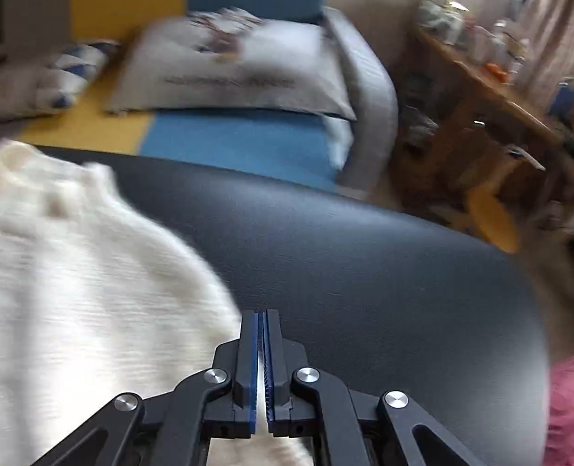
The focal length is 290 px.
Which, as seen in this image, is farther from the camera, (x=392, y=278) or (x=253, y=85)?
(x=253, y=85)

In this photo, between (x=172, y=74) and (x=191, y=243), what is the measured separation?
0.501 metres

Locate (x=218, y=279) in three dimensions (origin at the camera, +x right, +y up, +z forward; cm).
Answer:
(-4.0, -2.7, 16.4)

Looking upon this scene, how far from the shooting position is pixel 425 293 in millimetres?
193

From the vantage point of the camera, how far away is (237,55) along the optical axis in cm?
50.8

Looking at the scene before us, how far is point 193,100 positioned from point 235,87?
90 mm

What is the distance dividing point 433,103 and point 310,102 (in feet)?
2.368

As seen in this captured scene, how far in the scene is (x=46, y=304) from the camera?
0.387ft

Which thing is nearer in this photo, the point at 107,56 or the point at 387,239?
the point at 387,239

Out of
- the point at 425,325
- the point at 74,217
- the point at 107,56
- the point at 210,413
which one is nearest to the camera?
the point at 210,413

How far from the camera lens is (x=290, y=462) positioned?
0.106m

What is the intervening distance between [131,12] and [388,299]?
0.914 metres

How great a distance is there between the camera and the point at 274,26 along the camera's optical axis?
53.6 cm

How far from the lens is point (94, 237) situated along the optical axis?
15.1 centimetres

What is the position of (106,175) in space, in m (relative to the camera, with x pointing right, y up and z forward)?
(-0.130, 0.044, 0.177)

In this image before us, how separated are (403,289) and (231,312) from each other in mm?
121

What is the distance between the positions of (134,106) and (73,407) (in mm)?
596

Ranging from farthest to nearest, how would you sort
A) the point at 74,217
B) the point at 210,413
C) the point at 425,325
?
the point at 425,325
the point at 74,217
the point at 210,413

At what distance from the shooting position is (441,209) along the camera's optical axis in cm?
92.1

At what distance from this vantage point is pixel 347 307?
0.572ft

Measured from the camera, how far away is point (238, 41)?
508 mm

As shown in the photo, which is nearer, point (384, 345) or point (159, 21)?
point (384, 345)

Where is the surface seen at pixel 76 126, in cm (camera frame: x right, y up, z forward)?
(-43.5, 23.5, 45.7)
